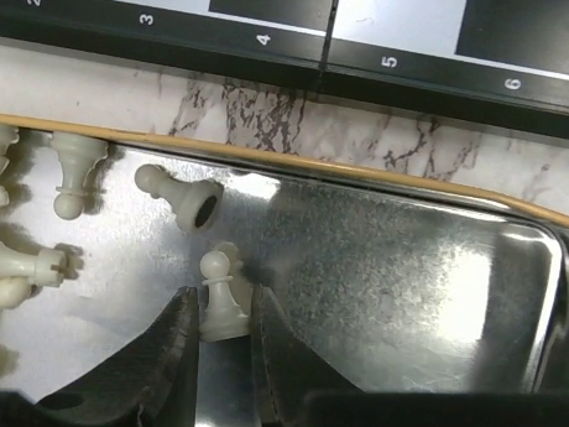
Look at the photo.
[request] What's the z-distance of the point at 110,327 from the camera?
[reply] Approximately 16.2 cm.
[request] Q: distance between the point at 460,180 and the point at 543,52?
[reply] Approximately 3.9 cm.
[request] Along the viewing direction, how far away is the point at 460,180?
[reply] Approximately 15.9 cm.
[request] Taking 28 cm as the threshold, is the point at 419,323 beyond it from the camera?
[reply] Nope.
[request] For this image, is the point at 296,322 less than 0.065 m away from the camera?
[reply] Nope.
